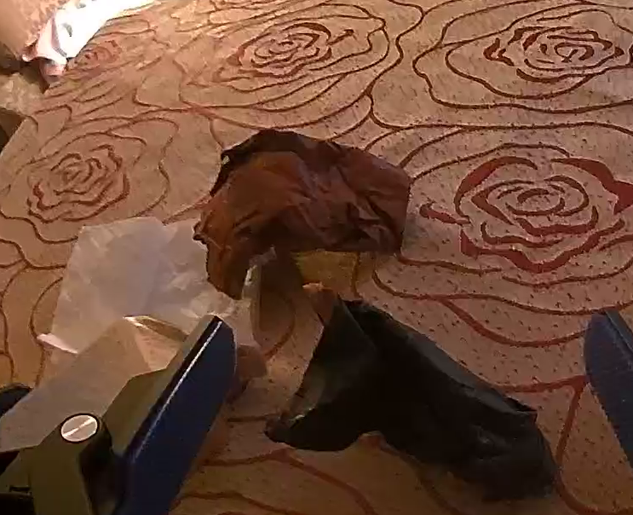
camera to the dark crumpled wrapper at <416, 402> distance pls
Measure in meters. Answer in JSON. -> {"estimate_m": 0.12}
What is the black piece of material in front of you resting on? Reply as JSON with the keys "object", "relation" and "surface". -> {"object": "black piece of material", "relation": "on", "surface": "rose-patterned fabric"}
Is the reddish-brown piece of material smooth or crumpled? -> Crumpled
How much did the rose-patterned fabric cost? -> Can't tell from the photo
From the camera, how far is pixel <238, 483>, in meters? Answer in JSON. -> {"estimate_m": 0.15}
